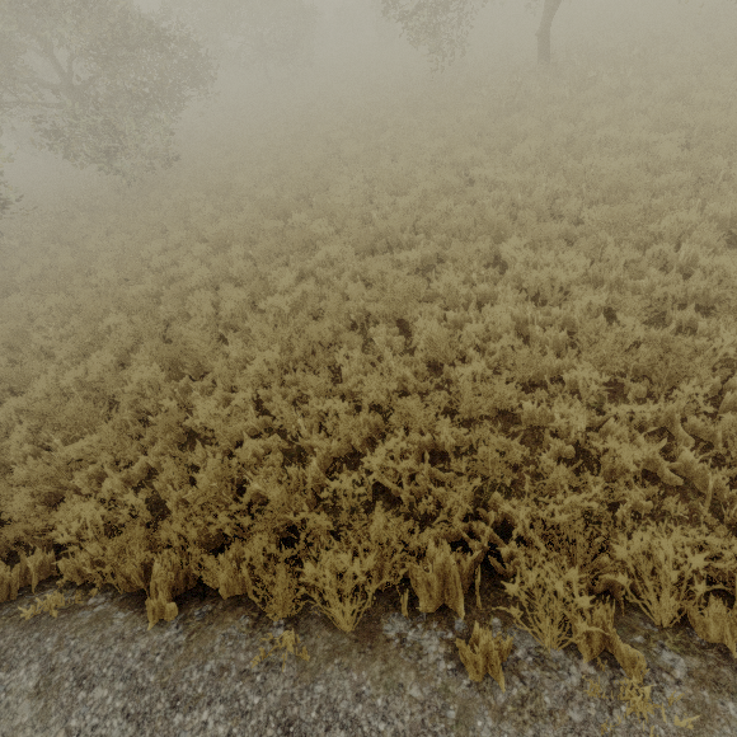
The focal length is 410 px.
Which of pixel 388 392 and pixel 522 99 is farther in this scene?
pixel 522 99

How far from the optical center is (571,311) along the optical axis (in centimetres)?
555

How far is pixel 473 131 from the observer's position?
37.4ft

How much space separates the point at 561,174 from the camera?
8.60 meters

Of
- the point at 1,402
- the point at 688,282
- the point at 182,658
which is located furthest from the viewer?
the point at 1,402

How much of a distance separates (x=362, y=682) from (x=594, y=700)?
1.59 meters

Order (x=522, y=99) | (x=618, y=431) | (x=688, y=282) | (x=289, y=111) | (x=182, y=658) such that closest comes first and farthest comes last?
1. (x=182, y=658)
2. (x=618, y=431)
3. (x=688, y=282)
4. (x=522, y=99)
5. (x=289, y=111)

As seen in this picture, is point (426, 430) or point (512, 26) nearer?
point (426, 430)

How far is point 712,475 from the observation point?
12.1 feet

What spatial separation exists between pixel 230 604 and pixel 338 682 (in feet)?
4.75

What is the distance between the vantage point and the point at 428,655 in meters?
3.15

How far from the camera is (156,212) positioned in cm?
1307

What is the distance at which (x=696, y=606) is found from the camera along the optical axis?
300 centimetres

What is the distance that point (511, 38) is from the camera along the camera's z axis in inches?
765

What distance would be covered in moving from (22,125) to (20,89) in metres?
12.5

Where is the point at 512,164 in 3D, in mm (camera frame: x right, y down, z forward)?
(3377, -4774, 9463)

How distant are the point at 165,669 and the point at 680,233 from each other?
27.3 ft

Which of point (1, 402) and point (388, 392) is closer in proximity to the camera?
point (388, 392)

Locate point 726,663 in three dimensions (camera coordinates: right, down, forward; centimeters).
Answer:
(240, 198, 273)

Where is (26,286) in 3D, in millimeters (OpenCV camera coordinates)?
(-9873, -2366, 11776)

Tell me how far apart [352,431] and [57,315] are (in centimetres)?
861

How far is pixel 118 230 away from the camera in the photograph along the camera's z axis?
13063 mm
